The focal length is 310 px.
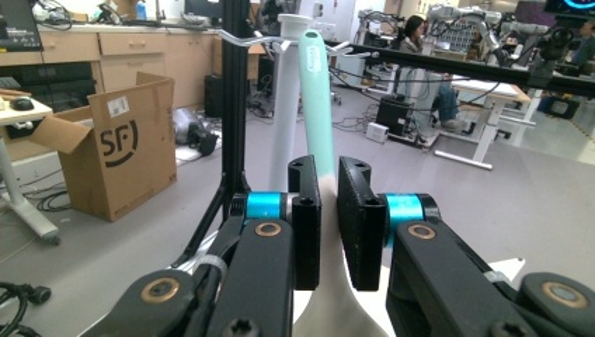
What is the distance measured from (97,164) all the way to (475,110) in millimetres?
4262

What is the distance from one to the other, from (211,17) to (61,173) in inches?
86.87

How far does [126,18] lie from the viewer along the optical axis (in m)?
2.671

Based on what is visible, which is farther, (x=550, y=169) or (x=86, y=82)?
(x=550, y=169)

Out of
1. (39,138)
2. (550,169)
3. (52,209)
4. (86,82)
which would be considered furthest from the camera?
(550,169)

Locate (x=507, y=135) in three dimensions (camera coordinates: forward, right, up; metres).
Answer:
(3.810, 2.640, 0.418)

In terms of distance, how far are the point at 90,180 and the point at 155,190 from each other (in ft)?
1.225

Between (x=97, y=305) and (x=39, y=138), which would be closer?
(x=97, y=305)

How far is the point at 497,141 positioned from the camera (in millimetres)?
3637

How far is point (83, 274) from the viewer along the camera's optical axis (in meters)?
1.269

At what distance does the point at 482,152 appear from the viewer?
2.876 metres

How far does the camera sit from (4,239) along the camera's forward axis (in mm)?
1396

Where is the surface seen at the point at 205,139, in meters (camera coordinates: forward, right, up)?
(2.342, -0.709, 0.223)

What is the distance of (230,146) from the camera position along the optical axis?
4.435 ft

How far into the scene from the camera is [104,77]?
2.316m

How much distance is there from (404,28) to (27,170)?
3641 millimetres

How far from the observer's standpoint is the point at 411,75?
332.5 cm
